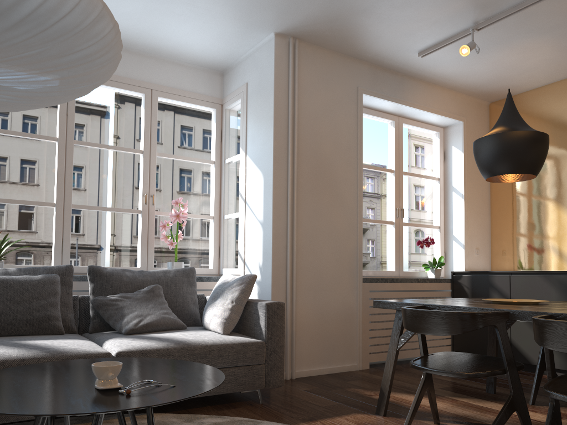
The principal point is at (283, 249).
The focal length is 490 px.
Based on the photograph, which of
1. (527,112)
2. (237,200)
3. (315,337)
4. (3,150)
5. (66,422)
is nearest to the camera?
(66,422)

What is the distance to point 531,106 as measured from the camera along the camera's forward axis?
5096mm

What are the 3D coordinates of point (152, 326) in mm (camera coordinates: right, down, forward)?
(-851, 504, 3184)

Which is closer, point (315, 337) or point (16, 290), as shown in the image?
point (16, 290)

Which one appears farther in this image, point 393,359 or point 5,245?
point 5,245

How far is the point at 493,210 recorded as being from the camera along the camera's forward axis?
5.42m

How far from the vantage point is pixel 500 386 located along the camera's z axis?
372 cm

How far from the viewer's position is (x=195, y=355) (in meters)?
2.88

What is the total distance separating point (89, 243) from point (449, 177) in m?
53.4

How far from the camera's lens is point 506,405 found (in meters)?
2.22

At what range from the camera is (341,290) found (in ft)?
13.9

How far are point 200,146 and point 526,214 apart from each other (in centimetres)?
5138

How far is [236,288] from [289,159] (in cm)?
123

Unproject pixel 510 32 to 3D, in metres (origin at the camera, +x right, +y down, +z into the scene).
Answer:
(1.81, -1.74, 3.92)

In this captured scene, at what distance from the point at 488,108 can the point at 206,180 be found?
4995 centimetres

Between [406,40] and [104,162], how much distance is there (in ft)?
180

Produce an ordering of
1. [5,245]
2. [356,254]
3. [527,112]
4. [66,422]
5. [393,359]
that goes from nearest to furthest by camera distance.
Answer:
[66,422] < [393,359] < [5,245] < [356,254] < [527,112]

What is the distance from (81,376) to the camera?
65.4 inches

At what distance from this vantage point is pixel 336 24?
150 inches

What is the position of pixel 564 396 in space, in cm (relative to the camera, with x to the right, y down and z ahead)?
(104, 55, 181)

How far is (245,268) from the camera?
13.9 ft

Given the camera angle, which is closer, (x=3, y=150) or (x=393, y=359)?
(x=393, y=359)

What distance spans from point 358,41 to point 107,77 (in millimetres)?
2796
